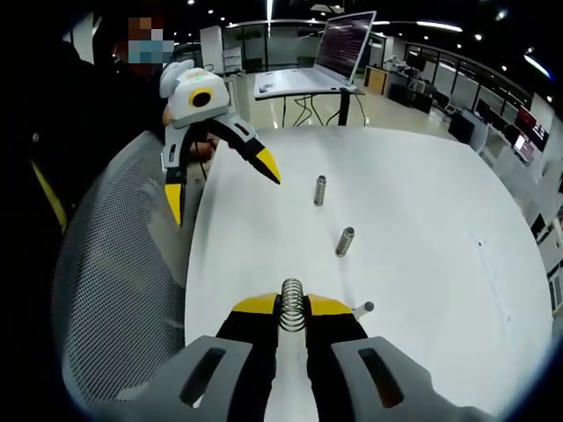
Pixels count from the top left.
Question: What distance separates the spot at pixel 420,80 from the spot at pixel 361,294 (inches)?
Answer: Approximately 210.3 inches.

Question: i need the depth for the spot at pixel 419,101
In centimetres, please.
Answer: Approximately 313.3 centimetres.

